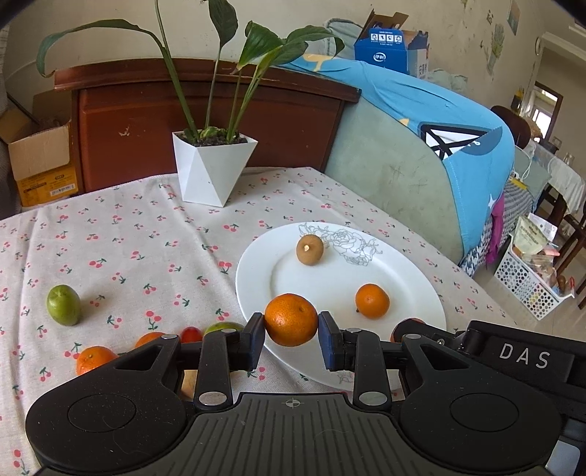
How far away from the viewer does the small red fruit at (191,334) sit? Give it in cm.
~16.9 centimeters
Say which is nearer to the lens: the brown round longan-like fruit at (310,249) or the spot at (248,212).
the brown round longan-like fruit at (310,249)
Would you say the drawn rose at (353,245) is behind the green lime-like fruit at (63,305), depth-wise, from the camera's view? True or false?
true
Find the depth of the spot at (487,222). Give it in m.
~0.490 meters
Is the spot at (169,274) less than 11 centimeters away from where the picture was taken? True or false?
false
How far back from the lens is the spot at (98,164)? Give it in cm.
~27.7 centimeters
